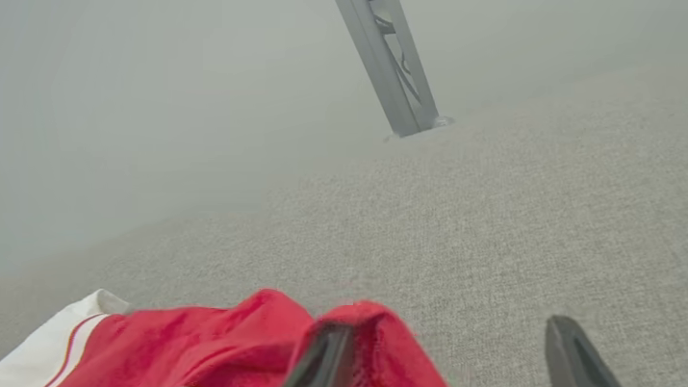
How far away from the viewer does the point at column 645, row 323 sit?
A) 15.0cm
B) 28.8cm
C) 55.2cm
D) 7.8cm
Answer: A)
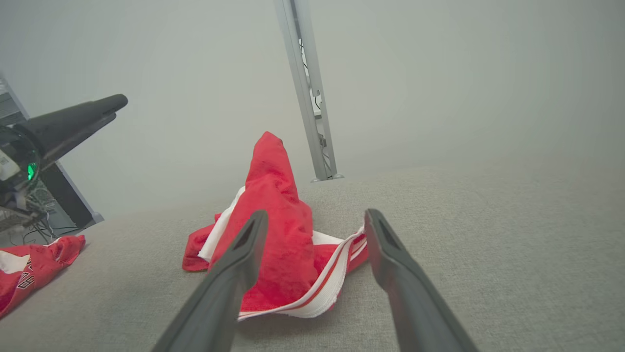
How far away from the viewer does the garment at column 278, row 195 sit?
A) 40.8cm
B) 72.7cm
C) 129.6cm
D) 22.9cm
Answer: D)
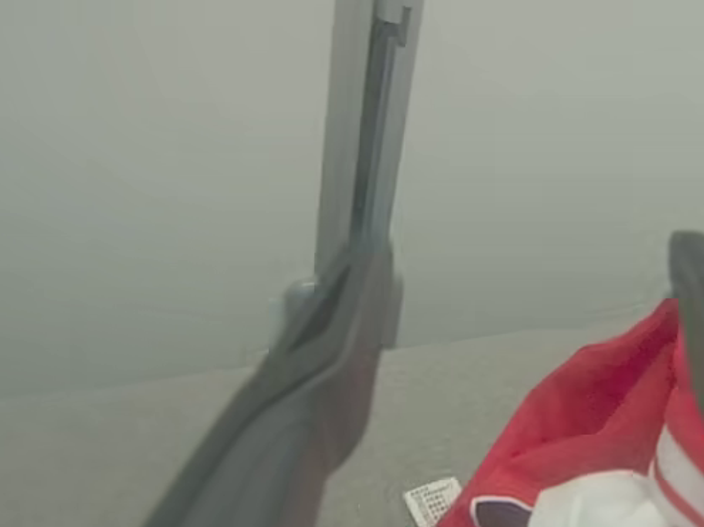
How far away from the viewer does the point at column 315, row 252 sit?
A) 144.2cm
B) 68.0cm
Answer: B)
